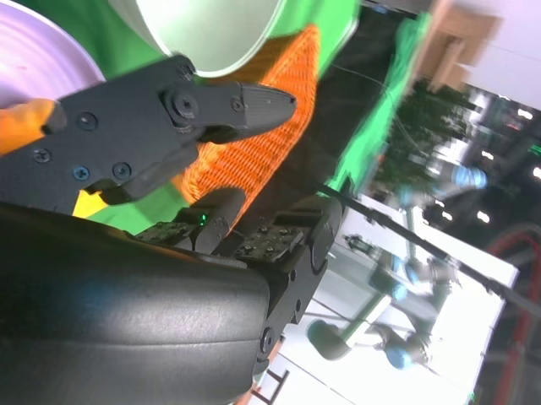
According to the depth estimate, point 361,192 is 2.01 m from the camera.
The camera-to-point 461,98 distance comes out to 4.11 m.
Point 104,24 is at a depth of 0.26 m.
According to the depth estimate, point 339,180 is 1.12 m from the camera.
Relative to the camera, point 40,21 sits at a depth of 0.20 m.
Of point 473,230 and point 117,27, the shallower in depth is point 117,27.
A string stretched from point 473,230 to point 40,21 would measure 5.51 m.
